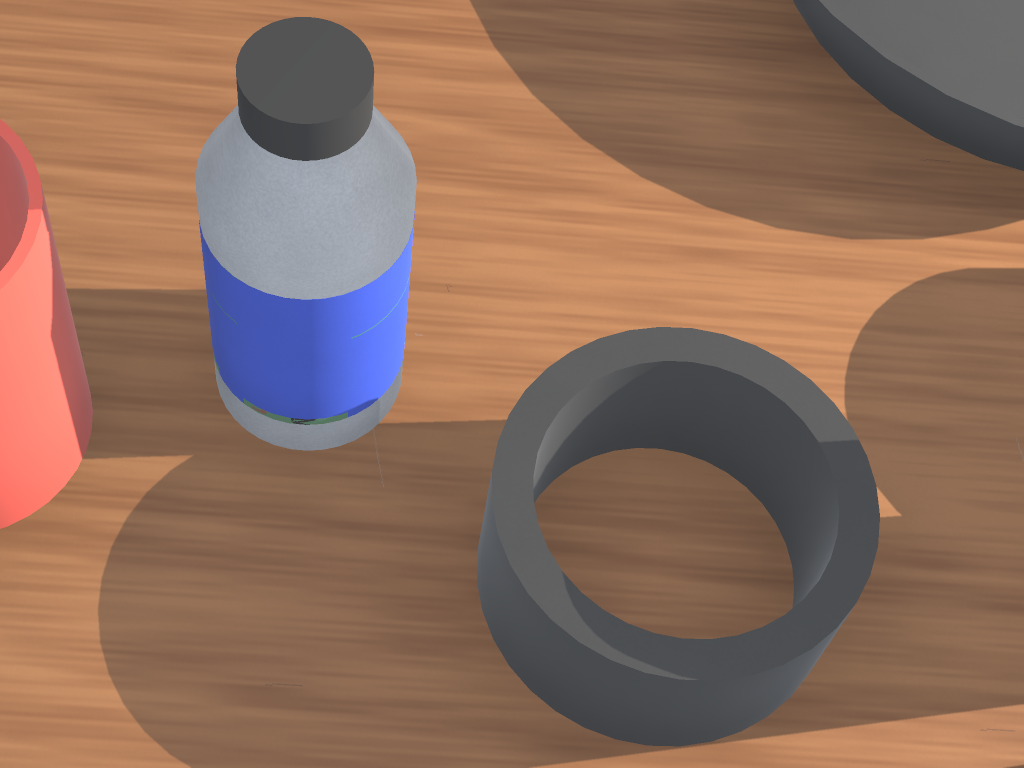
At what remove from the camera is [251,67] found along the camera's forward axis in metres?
0.381

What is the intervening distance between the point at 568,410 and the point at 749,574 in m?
0.073

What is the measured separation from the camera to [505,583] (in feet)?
1.400

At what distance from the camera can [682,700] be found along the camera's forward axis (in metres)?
0.419

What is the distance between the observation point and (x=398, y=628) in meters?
0.457

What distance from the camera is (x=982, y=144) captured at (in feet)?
1.766

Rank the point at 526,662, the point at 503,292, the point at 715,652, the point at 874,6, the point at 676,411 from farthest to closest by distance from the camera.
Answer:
the point at 874,6 > the point at 503,292 > the point at 676,411 > the point at 526,662 > the point at 715,652

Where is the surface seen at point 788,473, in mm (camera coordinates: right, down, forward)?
(73, 24, 464)

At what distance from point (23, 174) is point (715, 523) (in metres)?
0.205

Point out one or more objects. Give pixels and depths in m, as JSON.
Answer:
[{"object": "bottle", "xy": [306, 239], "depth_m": 0.399}]

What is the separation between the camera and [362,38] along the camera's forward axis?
55.5cm

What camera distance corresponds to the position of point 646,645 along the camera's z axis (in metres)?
0.410

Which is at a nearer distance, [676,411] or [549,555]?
[549,555]

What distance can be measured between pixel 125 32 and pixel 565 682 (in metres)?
0.255

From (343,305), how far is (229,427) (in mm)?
79

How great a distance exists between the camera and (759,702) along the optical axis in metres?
0.433

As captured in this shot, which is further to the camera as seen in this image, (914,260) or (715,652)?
(914,260)

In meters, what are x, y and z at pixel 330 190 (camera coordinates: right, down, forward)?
(-0.041, -0.043, 0.394)
